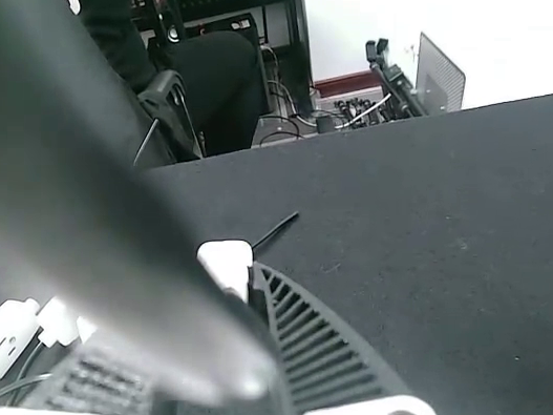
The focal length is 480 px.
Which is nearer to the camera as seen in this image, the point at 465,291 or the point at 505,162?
the point at 465,291

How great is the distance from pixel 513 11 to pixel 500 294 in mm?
408

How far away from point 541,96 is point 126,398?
380 millimetres

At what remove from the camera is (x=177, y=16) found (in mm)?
811

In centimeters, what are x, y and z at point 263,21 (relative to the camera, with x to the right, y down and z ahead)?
(-2.5, -36.6, 93.0)

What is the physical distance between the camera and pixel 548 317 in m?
0.253

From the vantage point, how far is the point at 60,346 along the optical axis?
1.009 ft

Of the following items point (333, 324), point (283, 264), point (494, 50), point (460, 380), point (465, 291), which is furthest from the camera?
point (494, 50)

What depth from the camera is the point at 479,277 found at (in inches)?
10.82

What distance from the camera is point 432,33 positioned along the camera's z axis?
71.2 centimetres

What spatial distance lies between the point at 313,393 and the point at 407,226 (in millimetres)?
237

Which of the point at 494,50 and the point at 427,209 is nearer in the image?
the point at 427,209

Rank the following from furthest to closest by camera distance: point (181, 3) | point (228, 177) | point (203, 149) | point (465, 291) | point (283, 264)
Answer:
point (181, 3) → point (203, 149) → point (228, 177) → point (283, 264) → point (465, 291)

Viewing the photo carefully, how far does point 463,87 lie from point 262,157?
0.409 meters

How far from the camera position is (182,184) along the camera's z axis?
1.229 feet

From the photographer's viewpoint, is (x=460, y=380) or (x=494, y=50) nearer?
(x=460, y=380)

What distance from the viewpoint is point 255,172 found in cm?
36.9

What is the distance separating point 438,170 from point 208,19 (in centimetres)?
70.5

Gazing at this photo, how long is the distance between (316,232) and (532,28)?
15.08 inches

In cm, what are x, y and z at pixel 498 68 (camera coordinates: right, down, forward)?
(27.1, -16.9, 59.2)

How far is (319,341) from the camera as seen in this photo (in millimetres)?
96

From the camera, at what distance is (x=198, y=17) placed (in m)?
0.896

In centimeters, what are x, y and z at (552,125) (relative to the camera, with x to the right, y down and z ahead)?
(19.3, -5.8, 34.3)
